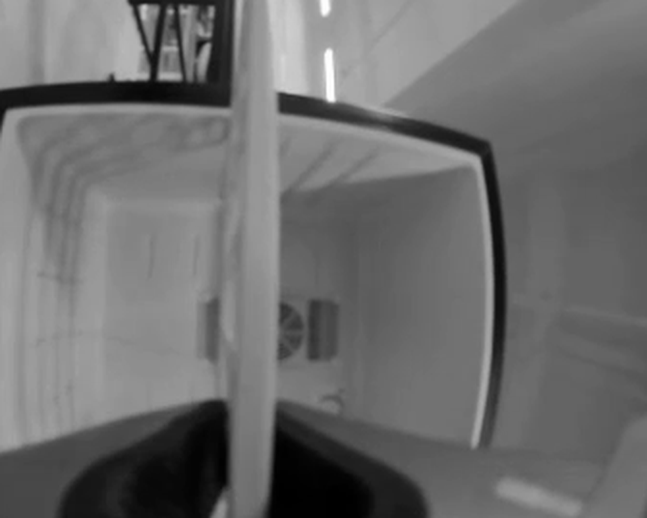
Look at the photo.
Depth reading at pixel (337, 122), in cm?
About 21.2 centimeters.
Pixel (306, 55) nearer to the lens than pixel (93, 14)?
No
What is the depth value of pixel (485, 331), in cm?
It's roughly 25.6 centimeters from the lens.
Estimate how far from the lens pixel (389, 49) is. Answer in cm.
Roughly 313.3 centimeters from the viewpoint.
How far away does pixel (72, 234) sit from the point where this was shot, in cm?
It's 21.8 centimeters away.
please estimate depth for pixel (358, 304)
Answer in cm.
43.0 centimeters, roughly.
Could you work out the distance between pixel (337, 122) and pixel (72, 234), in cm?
Roughly 27.2 centimeters.
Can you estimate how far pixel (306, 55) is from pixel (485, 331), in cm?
That's roughly 535.2 centimeters.
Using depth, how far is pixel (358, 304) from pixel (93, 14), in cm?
Roughly 60.5 centimeters in a straight line.
